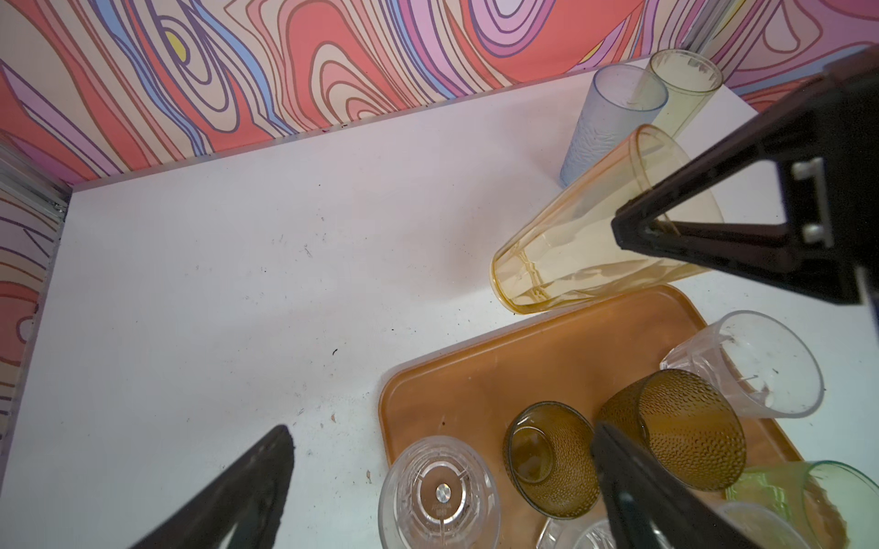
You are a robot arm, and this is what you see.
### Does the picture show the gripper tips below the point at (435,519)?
No.

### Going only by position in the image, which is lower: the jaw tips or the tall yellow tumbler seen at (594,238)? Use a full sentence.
The jaw tips are lower in the image.

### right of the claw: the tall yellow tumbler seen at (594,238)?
Yes

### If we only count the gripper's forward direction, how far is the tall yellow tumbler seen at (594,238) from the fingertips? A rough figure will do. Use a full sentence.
The approach-axis offset between the TCP and the tall yellow tumbler seen at (594,238) is 11 centimeters.

